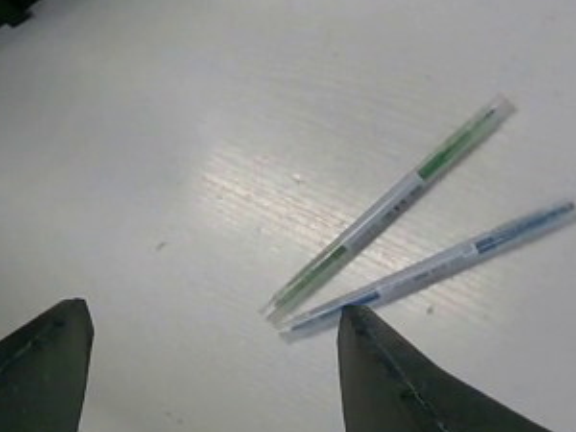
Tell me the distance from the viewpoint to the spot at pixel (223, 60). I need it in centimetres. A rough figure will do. 42 centimetres
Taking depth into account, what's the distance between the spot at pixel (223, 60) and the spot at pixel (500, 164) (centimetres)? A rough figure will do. 16 centimetres
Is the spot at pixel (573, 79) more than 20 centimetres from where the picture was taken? yep
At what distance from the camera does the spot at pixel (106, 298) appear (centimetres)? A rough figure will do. 41 centimetres
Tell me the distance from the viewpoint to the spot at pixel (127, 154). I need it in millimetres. 423 millimetres
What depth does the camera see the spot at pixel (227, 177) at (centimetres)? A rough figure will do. 40 centimetres
